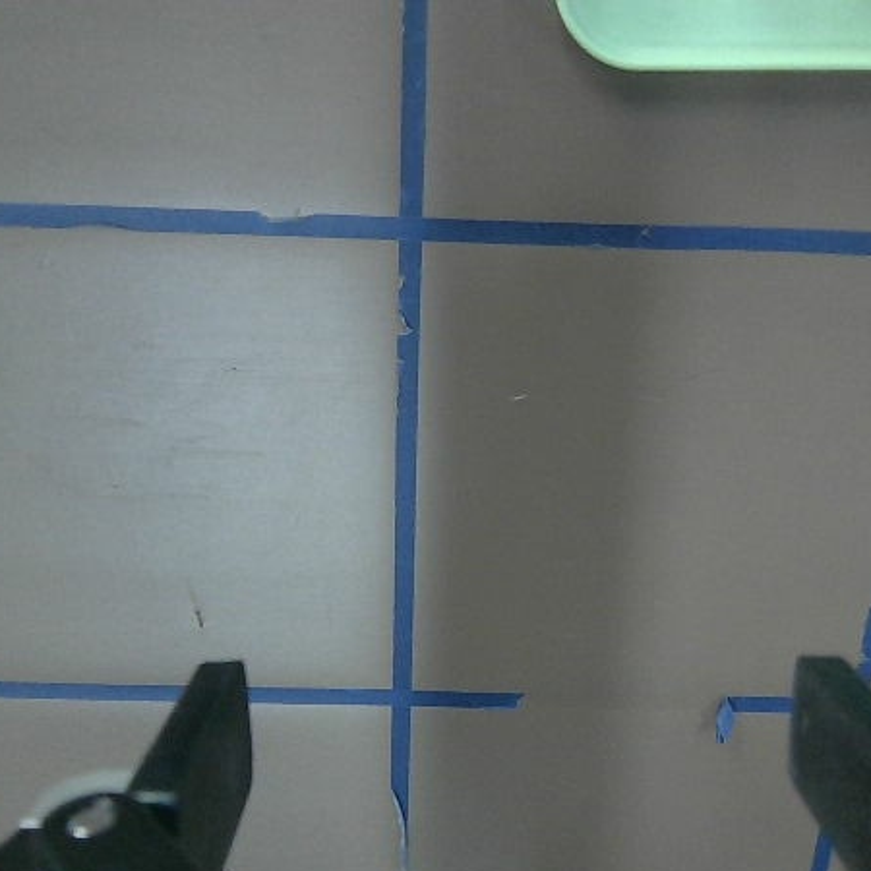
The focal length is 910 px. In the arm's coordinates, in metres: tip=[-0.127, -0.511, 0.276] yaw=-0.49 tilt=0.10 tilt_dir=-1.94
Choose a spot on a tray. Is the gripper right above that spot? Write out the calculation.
Tray: pixel (786, 33)
Spot straight below the gripper: (483, 371)
Error right in the image: about 0.123 m
Error up in the image: about 0.136 m
Image right, in the arm's axes = (cos(yaw), sin(yaw)) = (cos(-0.49), sin(-0.49)) = (0.882, -0.471)
Image up, in the arm's axes = (-sin(yaw), cos(yaw)) = (0.471, 0.882)
Move = error right * image right + error up * image up = 0.123 * (0.882, -0.471) + 0.136 * (0.471, 0.882) = (0.173, 0.062) m
Target = tip + move = (-0.127, -0.511) + (0.173, 0.062) = (0.046, -0.449) m
Distance to move = sqrt(0.173^2 + 0.062^2) = 0.184 m
Lined up (within 0.02 m)? 0.184 >= 0.02, so no
